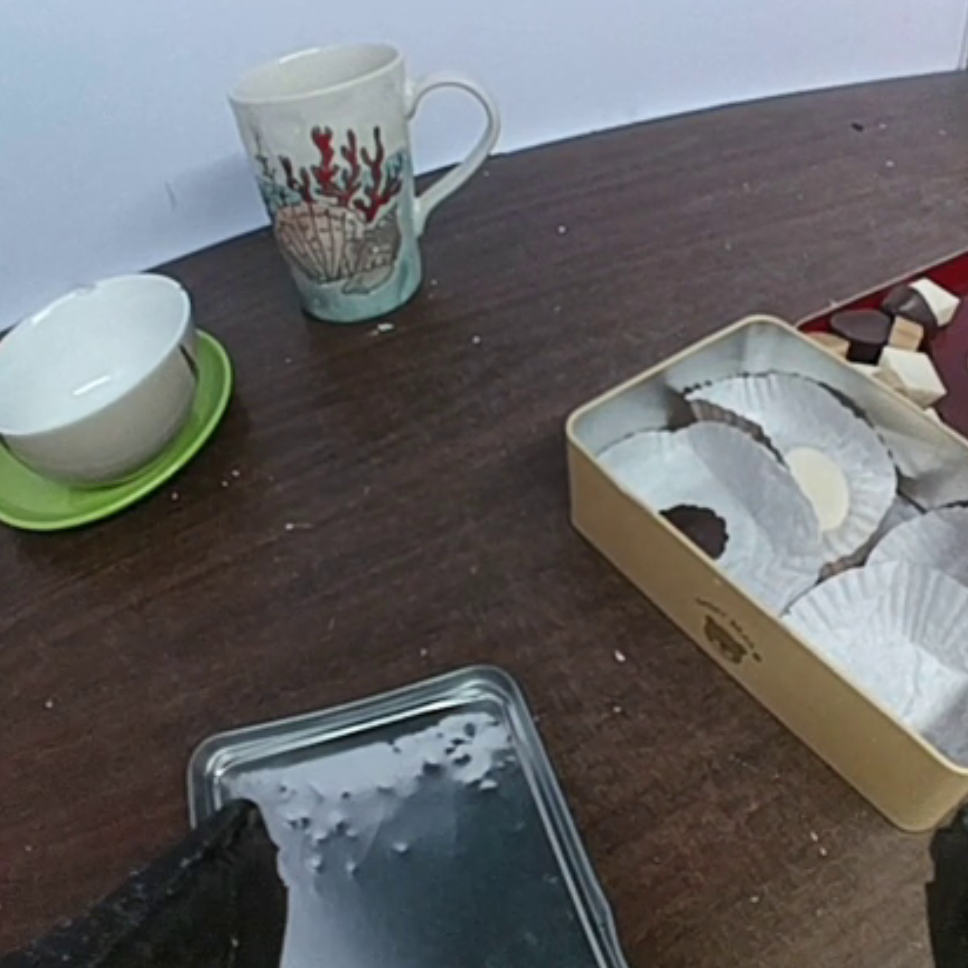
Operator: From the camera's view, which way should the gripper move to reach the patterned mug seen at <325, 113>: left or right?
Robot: Left.
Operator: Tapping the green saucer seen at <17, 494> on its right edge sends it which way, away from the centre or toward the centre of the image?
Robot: Away from the centre.
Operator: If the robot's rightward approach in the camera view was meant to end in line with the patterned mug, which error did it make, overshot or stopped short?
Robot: Overshot.
